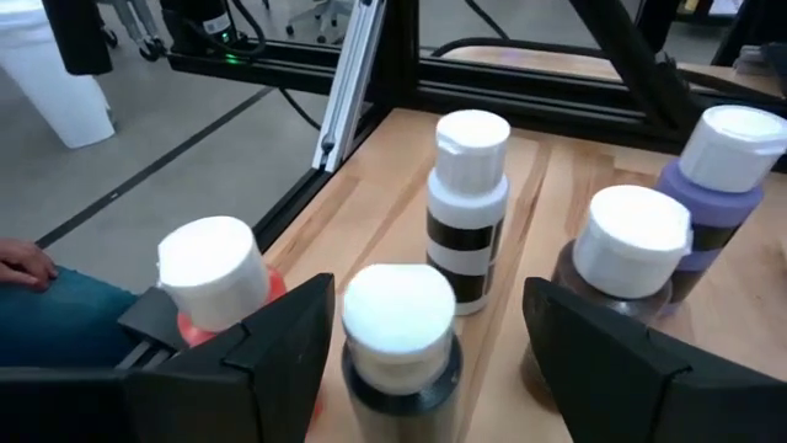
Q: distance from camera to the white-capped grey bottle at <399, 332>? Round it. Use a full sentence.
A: The distance between the camera and the white-capped grey bottle at <399, 332> comes out to 0.09 meters.
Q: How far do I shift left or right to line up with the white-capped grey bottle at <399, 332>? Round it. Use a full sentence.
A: The TCP must translate sideways to align with the white-capped grey bottle at <399, 332>, by 0.01 meters left.
